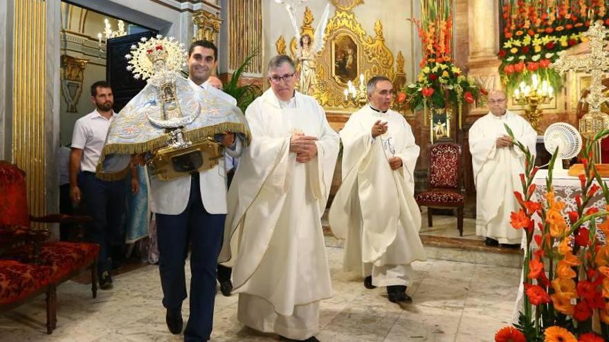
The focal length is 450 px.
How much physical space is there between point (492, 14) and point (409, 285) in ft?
18.3

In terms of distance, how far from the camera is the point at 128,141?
7.77ft

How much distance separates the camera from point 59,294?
12.8ft

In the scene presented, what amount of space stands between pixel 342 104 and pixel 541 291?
7597mm

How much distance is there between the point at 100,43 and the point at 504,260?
28.4 feet

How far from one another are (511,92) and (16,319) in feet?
23.6

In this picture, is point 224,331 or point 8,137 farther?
point 8,137

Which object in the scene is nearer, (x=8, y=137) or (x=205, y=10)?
(x=8, y=137)

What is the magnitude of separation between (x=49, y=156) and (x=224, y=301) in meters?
2.32

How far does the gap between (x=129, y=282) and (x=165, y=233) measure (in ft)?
6.61

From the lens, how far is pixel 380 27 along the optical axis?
9148 mm

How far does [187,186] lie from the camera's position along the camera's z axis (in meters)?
2.56

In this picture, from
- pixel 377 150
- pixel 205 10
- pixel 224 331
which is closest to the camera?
pixel 224 331

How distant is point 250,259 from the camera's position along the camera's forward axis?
2.74 metres

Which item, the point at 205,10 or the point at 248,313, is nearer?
the point at 248,313

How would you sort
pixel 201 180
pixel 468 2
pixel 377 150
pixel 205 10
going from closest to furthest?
pixel 201 180, pixel 377 150, pixel 205 10, pixel 468 2

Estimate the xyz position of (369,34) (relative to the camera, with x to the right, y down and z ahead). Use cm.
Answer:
(132, -277, 919)

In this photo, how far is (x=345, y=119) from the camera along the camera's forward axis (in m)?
8.72

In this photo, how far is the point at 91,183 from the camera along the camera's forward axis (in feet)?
13.7

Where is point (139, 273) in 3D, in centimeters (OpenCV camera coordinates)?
(-169, 105, 466)

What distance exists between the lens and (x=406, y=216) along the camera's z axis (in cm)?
386

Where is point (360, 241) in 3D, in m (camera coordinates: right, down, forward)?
(0.51, 0.64, 4.13)

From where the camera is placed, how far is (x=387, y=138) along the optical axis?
4074 mm
